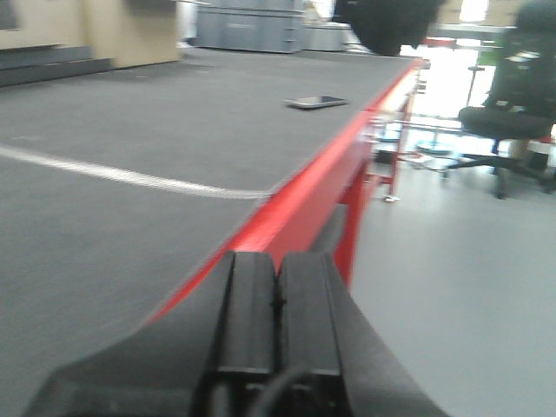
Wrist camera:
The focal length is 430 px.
I'd like to know the distance between the spot at pixel (x=234, y=244) and the phone-like slab at (x=315, y=102).
A: 72 centimeters
B: 206 centimeters
C: 122 centimeters
A

Please tell me the depth of the spot at pixel (x=92, y=163) as seen from the camera.
A: 107 centimeters
B: 19 centimeters
C: 60 centimeters
D: 34 centimeters
C

Which lies at a shorter distance from the camera: the spot at pixel (x=225, y=40) or the spot at pixel (x=158, y=359)?
A: the spot at pixel (x=225, y=40)
B: the spot at pixel (x=158, y=359)
B

which one is more distant the spot at pixel (x=304, y=69) or the phone-like slab at (x=315, y=102)
A: the spot at pixel (x=304, y=69)
B: the phone-like slab at (x=315, y=102)
A

